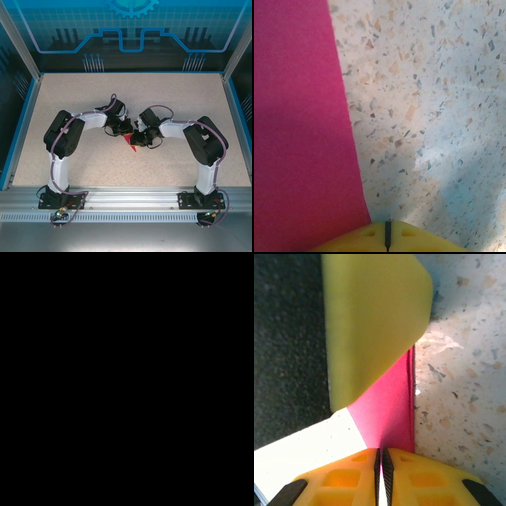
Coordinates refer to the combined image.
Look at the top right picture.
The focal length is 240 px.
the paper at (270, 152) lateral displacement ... left by 3 centimetres
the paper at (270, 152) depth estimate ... 6 centimetres
